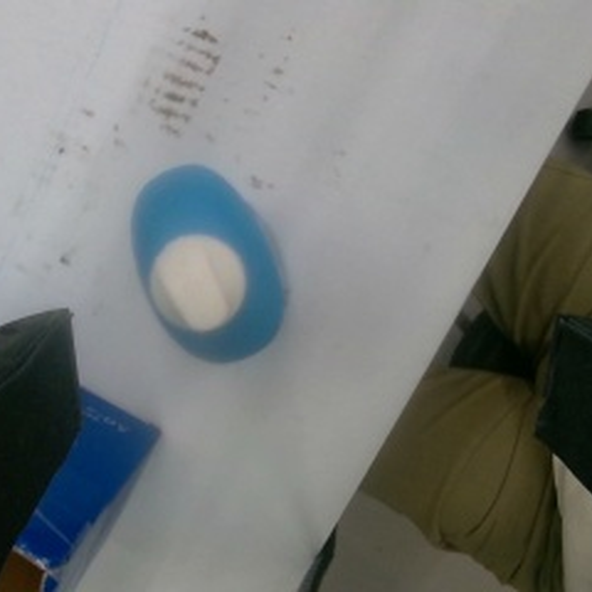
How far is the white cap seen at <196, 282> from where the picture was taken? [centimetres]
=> 17.5 centimetres.
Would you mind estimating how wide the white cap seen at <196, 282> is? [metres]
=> 0.031 metres.
